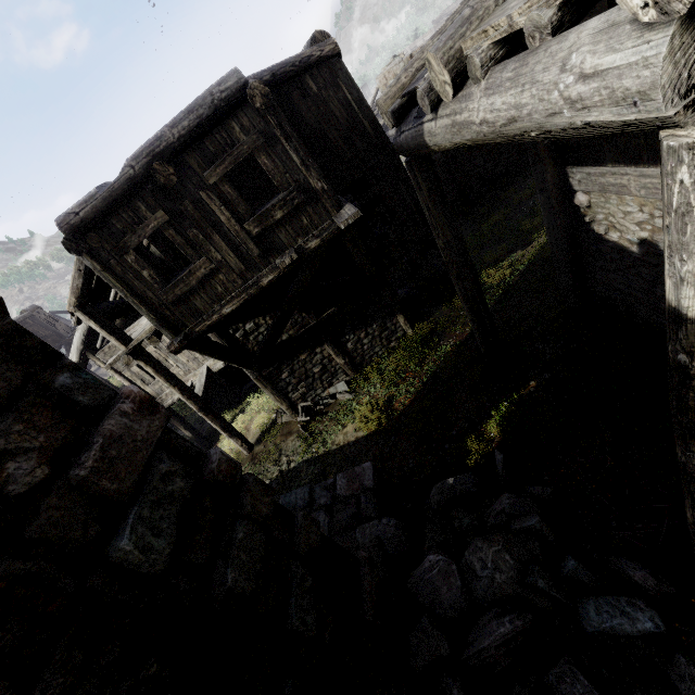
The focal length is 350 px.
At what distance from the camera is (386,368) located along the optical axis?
11.2 metres

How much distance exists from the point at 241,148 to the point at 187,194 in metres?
1.38

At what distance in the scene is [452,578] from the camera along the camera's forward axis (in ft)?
14.9

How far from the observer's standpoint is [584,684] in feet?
10.8

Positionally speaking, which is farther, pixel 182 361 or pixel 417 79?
pixel 182 361

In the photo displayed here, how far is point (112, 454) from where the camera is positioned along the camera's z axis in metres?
2.20

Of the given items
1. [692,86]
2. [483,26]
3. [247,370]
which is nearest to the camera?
[692,86]

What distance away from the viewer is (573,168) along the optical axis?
550 centimetres

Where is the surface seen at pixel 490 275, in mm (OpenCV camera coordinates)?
(4671, -2362, 11367)

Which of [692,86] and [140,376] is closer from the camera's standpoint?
[692,86]

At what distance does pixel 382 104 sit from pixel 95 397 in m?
5.19

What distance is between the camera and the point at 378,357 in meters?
12.0

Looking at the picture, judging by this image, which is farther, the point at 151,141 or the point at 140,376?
the point at 140,376

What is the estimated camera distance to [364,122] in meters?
8.90

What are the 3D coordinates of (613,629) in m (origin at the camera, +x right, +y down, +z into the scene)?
(2.86, 3.03, 3.74)

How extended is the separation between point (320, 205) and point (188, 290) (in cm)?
336

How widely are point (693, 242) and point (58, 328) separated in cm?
3275

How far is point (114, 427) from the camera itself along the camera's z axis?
2297mm

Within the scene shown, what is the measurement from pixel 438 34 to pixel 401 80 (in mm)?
741

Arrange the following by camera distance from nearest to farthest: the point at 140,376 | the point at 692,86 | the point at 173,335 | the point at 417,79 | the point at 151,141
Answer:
the point at 692,86, the point at 417,79, the point at 151,141, the point at 173,335, the point at 140,376

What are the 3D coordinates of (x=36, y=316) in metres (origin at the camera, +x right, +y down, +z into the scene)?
(-21.50, -2.14, 24.02)

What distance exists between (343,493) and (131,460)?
519 centimetres

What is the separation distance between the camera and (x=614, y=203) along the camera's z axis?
519cm
